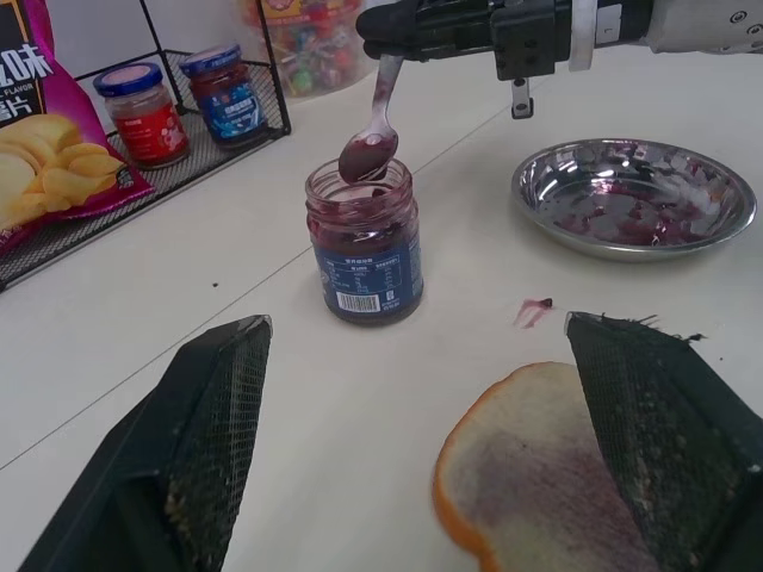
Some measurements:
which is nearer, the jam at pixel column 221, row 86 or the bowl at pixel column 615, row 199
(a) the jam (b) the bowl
b
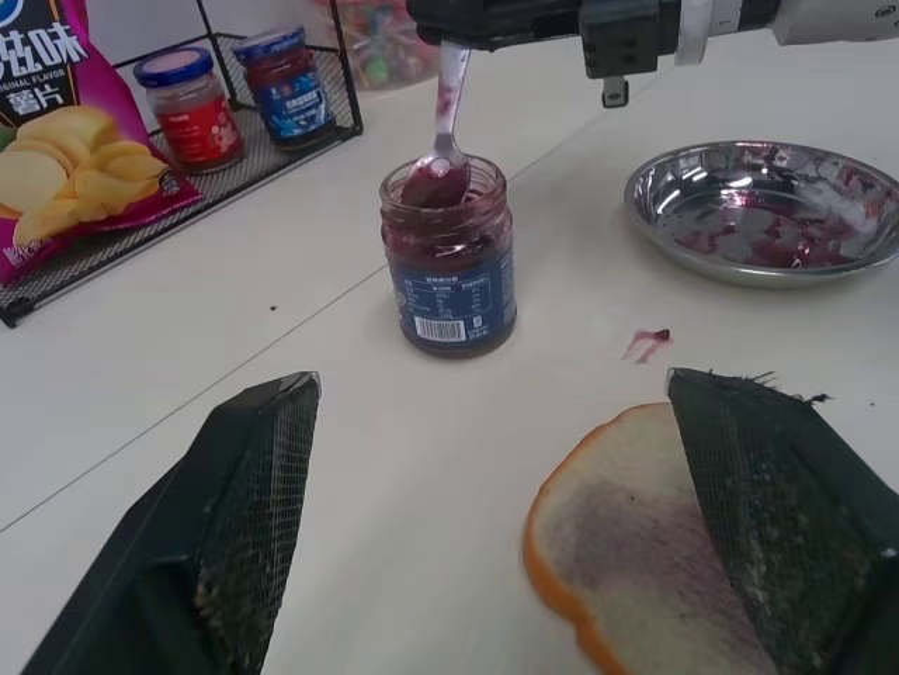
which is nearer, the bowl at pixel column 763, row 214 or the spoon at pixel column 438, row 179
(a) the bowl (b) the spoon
b
